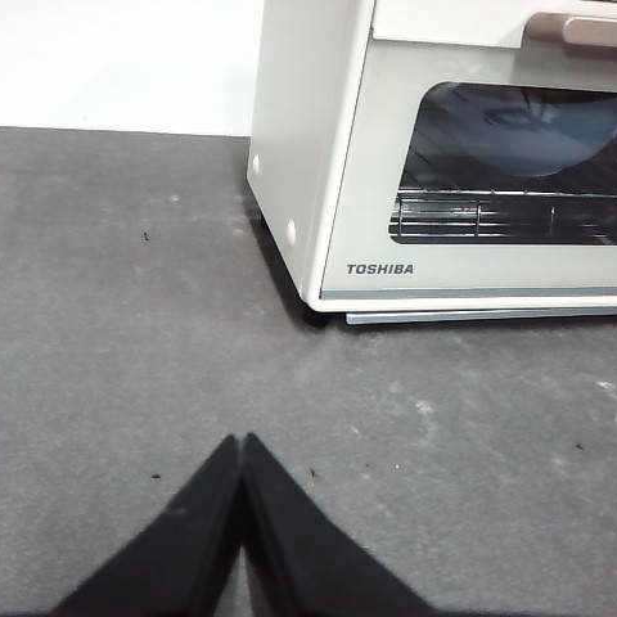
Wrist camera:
Horizontal alignment with the handle at x=564, y=28 requires moving which way, left or right?
right

Teleop check — nudging the hand 300 mm forward, would it still be short of the handle at x=564, y=28? True or false?
false

What vertical offset, in the gripper frame, lies between the handle at x=564, y=28 and the gripper's approach axis in millimeters? Number only. Positive means down.
-96

